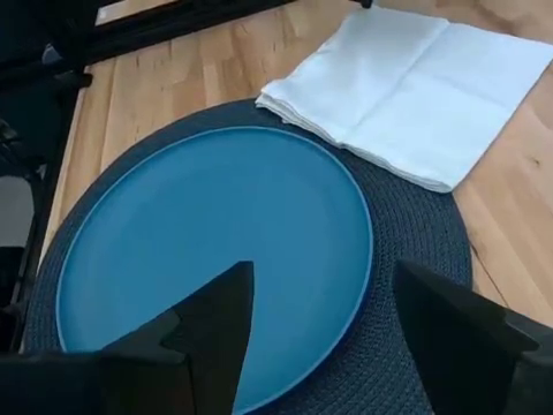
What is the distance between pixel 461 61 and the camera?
398 millimetres

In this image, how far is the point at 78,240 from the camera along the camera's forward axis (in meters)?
0.354

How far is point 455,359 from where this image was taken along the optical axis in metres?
0.073

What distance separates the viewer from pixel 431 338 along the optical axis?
3.26 inches

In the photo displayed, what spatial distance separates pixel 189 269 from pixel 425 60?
0.337m

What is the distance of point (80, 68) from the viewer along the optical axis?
1.870 ft

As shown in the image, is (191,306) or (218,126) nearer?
(191,306)

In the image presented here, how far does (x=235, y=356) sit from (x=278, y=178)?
0.276 m

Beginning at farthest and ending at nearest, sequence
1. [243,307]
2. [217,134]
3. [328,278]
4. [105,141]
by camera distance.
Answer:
[105,141] > [217,134] > [328,278] > [243,307]

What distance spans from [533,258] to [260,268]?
205 mm

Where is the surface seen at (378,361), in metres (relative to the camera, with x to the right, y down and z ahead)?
(0.068, 0.102, 0.245)

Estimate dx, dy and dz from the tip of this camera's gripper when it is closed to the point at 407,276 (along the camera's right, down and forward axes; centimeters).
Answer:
(2.0, -0.2, -1.4)

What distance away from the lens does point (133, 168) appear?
1.278ft

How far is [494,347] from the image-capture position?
0.061 metres

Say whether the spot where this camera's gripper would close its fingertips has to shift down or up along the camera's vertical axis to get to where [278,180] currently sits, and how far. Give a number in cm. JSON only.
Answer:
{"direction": "up", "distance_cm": 4.5}

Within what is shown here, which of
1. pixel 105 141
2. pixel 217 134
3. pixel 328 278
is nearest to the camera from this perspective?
pixel 328 278

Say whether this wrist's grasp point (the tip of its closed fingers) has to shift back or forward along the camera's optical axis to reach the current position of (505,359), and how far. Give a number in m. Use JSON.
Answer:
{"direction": "back", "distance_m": 0.050}

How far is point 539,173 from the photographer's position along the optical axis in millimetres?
303

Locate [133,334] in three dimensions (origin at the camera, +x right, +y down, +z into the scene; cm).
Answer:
(-2.4, 2.1, 6.3)

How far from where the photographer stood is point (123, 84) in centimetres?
52.1

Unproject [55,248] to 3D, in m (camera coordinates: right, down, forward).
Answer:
(-0.217, 0.040, 0.371)

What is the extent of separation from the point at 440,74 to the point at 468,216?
0.589 ft

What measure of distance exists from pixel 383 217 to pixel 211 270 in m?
0.150

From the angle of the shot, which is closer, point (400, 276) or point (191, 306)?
point (191, 306)

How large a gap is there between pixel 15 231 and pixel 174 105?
152.6 centimetres

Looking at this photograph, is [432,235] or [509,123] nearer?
[432,235]

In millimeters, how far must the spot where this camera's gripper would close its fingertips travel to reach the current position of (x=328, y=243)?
194
